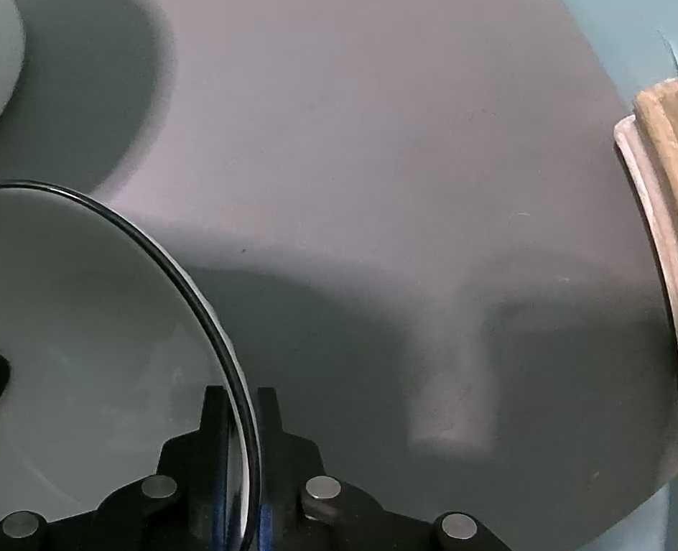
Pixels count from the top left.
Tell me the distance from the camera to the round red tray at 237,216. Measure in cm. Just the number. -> no round red tray in this image
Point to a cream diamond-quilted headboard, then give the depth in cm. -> cream diamond-quilted headboard not found
What distance separates the plate at 54,343 from the camera? Measure in cm. Just the number. -> 12.1
